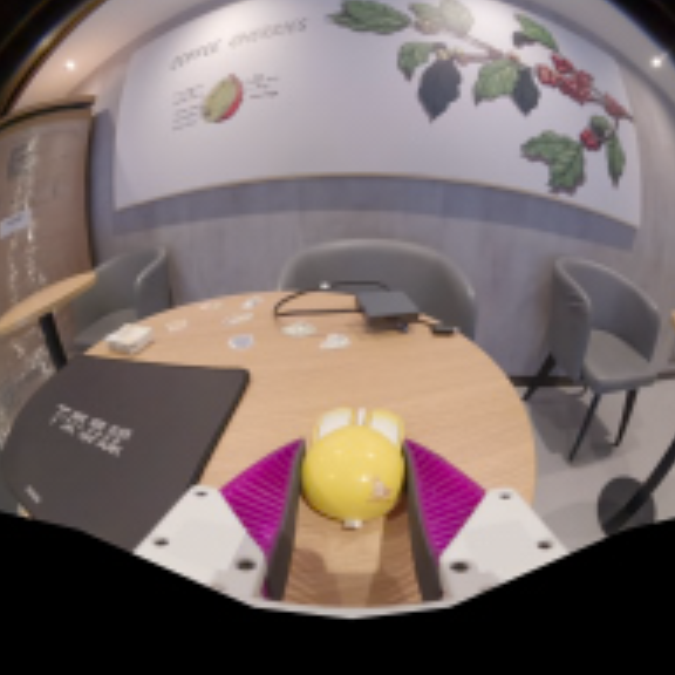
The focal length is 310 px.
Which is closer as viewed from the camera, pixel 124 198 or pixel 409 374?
pixel 409 374

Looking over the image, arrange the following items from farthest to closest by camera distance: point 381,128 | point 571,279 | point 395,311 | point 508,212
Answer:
1. point 508,212
2. point 381,128
3. point 571,279
4. point 395,311

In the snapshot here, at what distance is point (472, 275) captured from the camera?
1312 millimetres

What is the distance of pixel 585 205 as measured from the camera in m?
0.993

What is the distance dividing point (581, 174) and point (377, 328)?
1423mm

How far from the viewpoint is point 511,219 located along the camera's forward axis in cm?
115.1

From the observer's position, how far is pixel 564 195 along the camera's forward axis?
100.4 centimetres

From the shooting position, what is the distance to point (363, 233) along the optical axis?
4.263 feet

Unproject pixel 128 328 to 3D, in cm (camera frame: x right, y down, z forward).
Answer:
(-30.0, -1.3, 36.4)

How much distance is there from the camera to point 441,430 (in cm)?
22.7

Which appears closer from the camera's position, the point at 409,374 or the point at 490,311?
the point at 409,374

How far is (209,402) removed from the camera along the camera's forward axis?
252 mm

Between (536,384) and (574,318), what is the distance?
54.0 centimetres

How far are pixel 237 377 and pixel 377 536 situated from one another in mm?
197

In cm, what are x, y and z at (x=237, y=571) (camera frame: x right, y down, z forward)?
(-2.8, 6.2, 6.0)

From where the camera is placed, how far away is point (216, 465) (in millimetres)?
195

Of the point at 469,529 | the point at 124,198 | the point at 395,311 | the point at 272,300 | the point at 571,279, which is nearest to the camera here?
the point at 469,529

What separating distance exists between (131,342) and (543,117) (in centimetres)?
161.1

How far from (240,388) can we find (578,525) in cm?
129.2

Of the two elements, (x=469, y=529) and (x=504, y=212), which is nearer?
(x=469, y=529)

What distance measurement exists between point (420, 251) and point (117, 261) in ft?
5.279

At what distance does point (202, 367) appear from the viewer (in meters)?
0.305

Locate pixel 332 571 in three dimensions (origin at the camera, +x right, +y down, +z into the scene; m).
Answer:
(-0.005, 0.124, 0.128)
